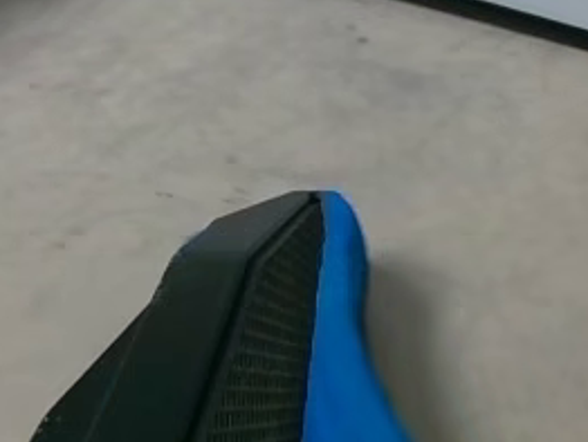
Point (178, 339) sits 0.071m from the camera.
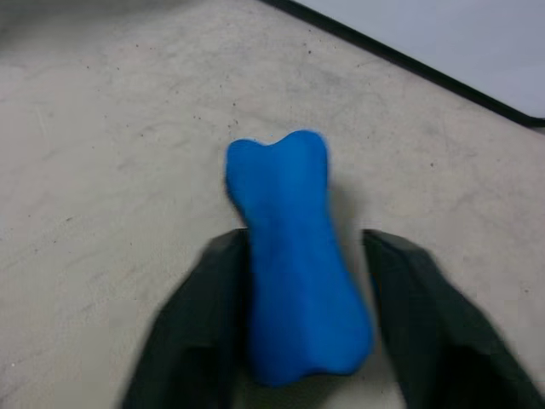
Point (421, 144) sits 0.146m from the camera.
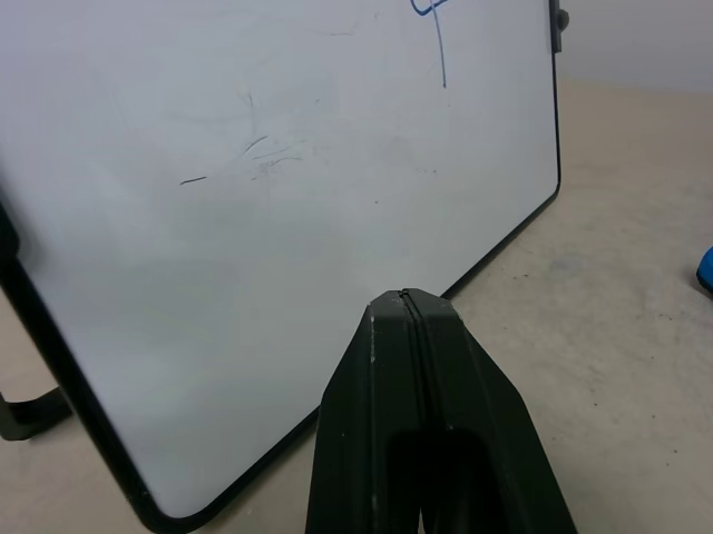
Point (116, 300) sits 0.100m from the camera.
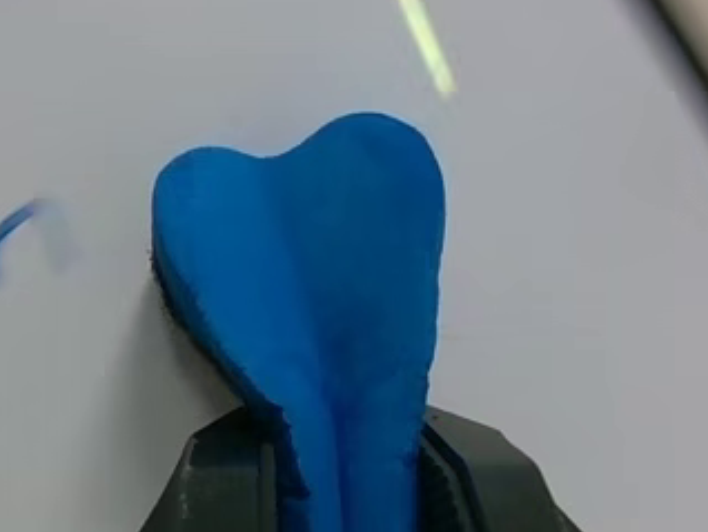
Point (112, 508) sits 0.108m from the camera.
